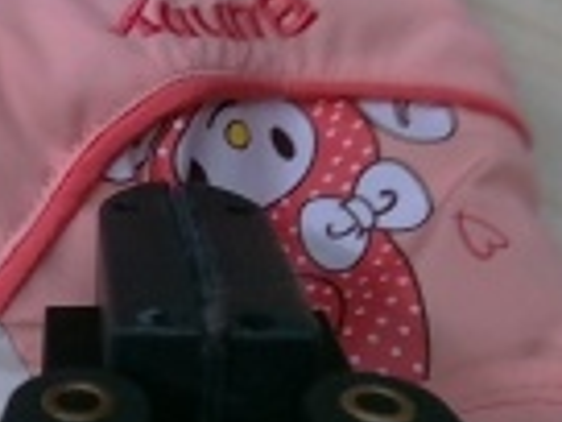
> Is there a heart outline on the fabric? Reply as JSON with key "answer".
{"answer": "yes"}
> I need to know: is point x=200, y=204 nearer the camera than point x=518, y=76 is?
yes
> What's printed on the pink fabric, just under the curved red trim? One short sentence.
A cartoon character in a red polka-dot hood is printed on the pink fabric under the trim.
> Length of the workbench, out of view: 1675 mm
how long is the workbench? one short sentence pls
The workbench is 1675 mm long.
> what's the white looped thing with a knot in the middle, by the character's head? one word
Bow
